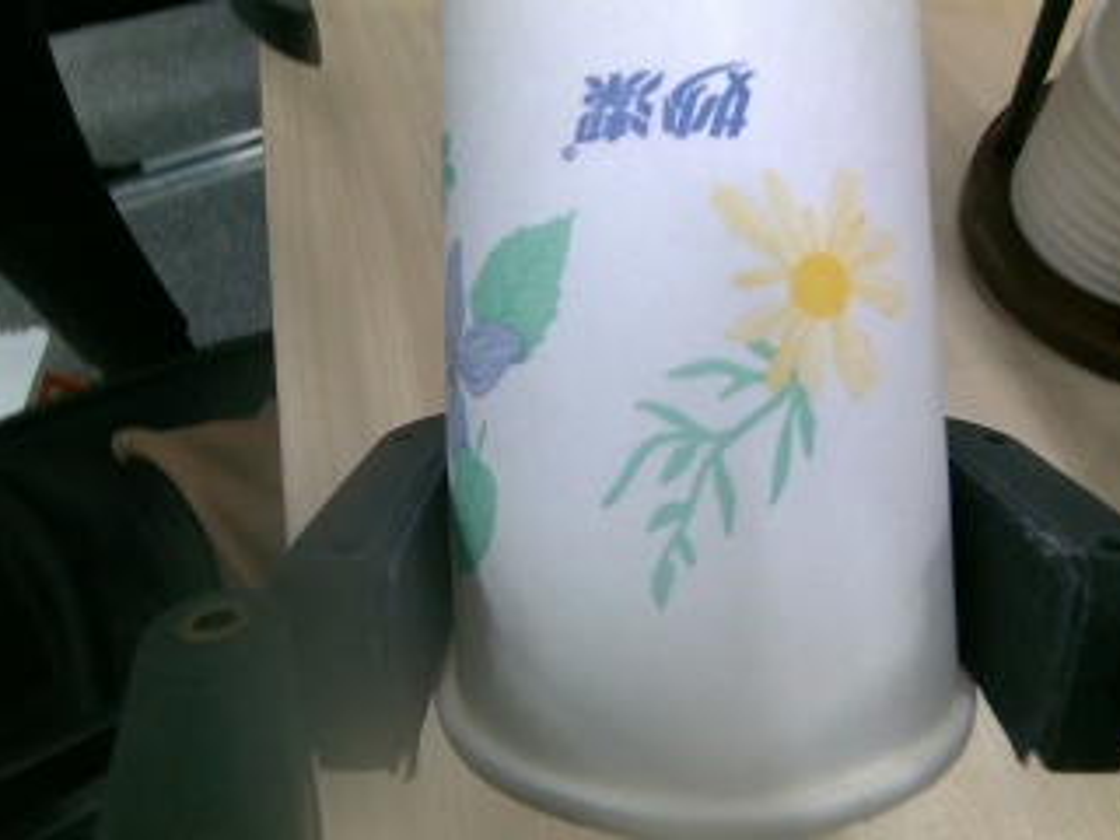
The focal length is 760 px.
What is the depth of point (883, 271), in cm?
6.1
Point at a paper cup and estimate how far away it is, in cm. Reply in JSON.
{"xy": [705, 687], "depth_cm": 6.0}
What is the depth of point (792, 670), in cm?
6.0
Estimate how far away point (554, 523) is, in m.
0.061
